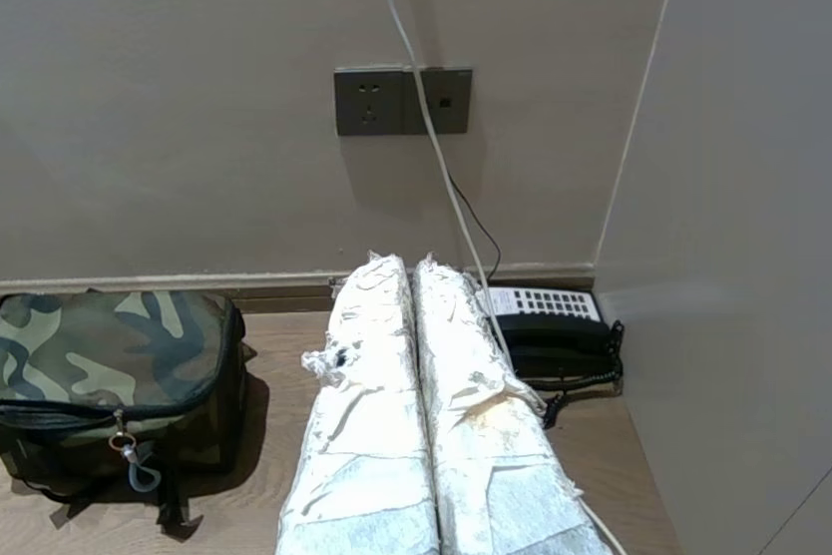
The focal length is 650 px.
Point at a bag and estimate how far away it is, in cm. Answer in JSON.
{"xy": [97, 356], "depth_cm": 78.2}
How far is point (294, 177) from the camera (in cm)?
91.4
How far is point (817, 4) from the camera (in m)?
0.510
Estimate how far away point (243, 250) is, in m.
1.005
